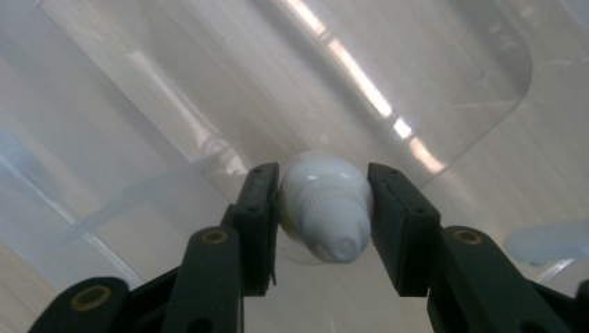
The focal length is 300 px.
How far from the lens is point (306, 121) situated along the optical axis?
0.165 meters

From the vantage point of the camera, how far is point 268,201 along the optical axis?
0.083 metres

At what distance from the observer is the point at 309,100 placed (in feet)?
0.534

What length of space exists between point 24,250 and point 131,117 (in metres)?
0.111

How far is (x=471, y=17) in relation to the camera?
152mm

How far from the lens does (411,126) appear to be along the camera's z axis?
0.164 m

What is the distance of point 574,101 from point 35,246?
1.048 ft

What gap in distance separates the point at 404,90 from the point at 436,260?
0.112 meters

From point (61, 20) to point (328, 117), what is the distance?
0.495 ft

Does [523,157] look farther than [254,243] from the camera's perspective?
Yes

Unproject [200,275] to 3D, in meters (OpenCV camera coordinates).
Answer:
(-0.018, 0.021, 0.057)

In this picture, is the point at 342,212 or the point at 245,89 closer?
the point at 342,212

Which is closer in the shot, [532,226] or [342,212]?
[342,212]

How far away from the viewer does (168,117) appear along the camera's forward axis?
167 mm

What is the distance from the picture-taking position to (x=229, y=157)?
6.71 inches

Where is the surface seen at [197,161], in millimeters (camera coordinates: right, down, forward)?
(-55, -3, 172)

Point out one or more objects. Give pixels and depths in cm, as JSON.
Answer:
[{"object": "small white bottle", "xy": [325, 208], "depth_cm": 7.6}]

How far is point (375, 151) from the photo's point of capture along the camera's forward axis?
0.548ft
